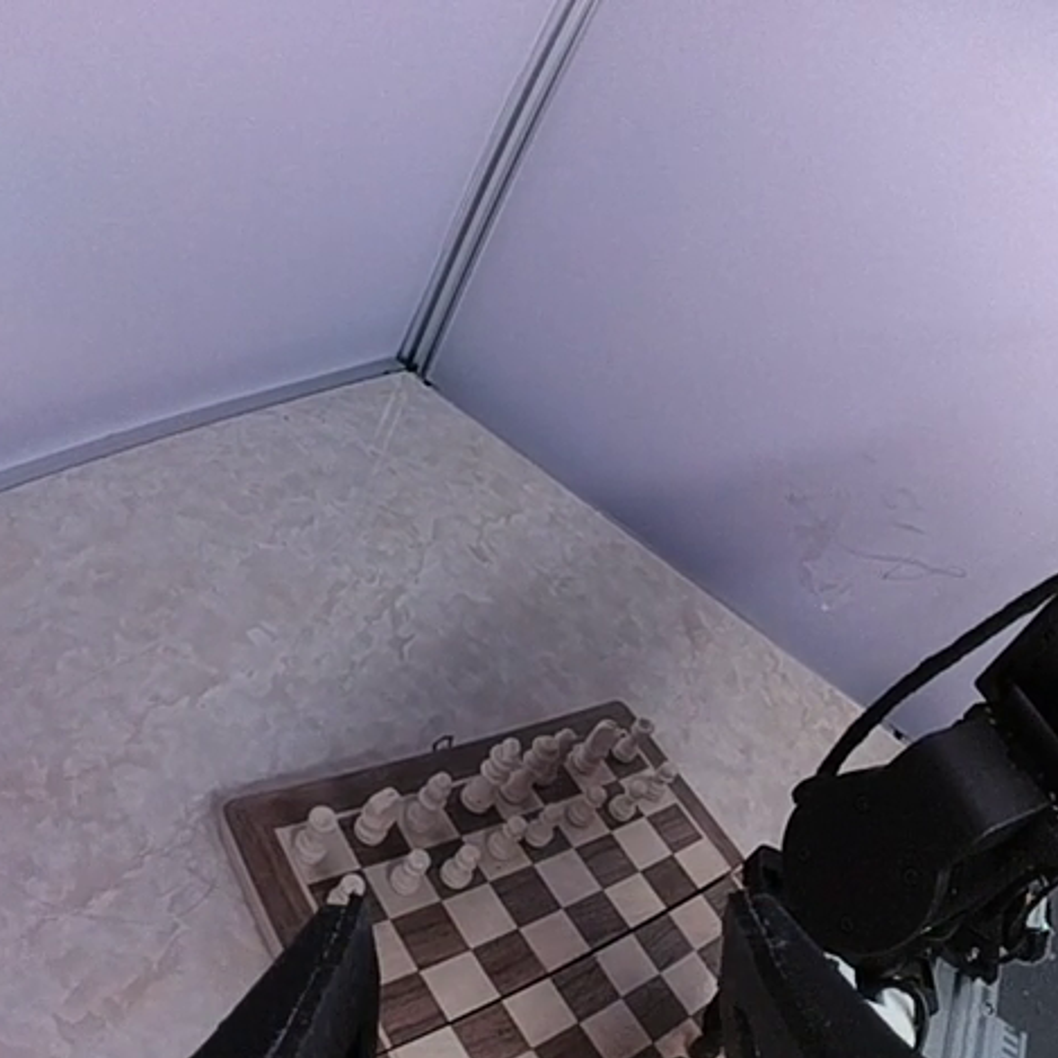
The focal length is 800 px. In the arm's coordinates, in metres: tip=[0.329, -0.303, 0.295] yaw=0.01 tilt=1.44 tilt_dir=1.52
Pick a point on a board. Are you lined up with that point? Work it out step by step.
Board: pixel (567, 968)
Going straight down, the gripper lands: below the image
Error right in the image ≈ 0.128 m
Error up in the image ≈ 0.132 m
Image right, in the arm's axes = (cos(yaw), sin(yaw)) = (cos(0.01), sin(0.01)) = (1.000, 0.010)
Image up, in the arm's axes = (-sin(yaw), cos(yaw)) = (-0.010, 1.000)
Move = error right * image right + error up * image up = 0.128 * (1.000, 0.010) + 0.132 * (-0.010, 1.000) = (0.127, 0.133) m
Goal = tip + move = (0.329, -0.303) + (0.127, 0.133) = (0.456, -0.170) m
Distance to move = sqrt(0.127^2 + 0.133^2) = 0.184 m
Lined up (within 0.02 m)? 0.184 >= 0.02, so no
